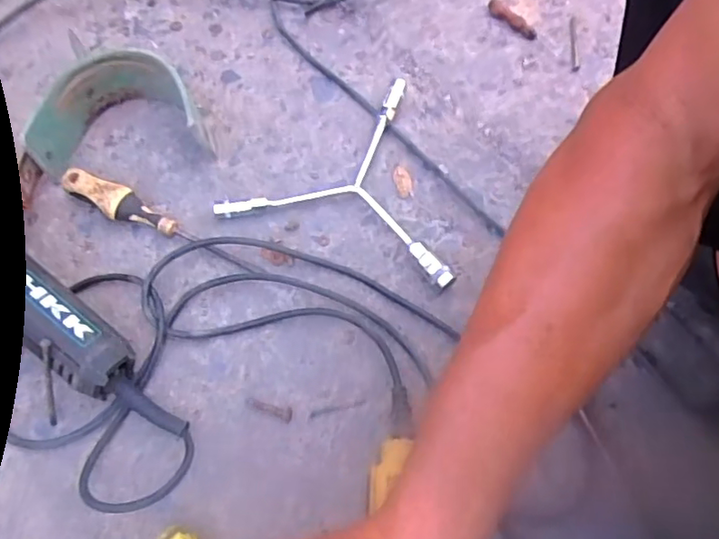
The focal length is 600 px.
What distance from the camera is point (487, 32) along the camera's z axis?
0.699m

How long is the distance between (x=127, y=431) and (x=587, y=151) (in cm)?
40.5

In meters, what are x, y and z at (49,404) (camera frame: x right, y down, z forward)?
(-0.254, 0.111, 0.488)

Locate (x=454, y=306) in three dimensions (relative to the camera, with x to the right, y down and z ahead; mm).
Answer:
(86, 33, 537)

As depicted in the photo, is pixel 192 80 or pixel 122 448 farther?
pixel 192 80

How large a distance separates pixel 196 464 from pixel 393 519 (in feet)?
0.871

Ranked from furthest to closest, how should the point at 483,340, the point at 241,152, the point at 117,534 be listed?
the point at 241,152 > the point at 117,534 > the point at 483,340

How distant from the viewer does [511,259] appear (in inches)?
11.57

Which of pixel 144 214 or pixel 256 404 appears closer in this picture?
pixel 256 404

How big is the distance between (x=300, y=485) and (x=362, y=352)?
4.70 inches

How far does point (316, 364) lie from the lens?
0.513m

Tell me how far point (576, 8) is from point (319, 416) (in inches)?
22.49

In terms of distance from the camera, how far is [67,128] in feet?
1.921

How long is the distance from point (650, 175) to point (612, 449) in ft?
0.980

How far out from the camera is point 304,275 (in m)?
0.544

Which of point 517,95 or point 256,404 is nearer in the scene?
point 256,404

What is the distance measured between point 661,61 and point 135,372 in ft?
1.411

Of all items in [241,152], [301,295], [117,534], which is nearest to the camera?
[117,534]

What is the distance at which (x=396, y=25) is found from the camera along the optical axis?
697 millimetres

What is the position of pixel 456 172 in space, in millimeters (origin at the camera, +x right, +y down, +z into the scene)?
(100, -100, 611)

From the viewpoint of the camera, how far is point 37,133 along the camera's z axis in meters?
0.561

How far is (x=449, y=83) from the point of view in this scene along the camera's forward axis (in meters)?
0.664

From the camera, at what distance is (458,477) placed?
0.260 metres
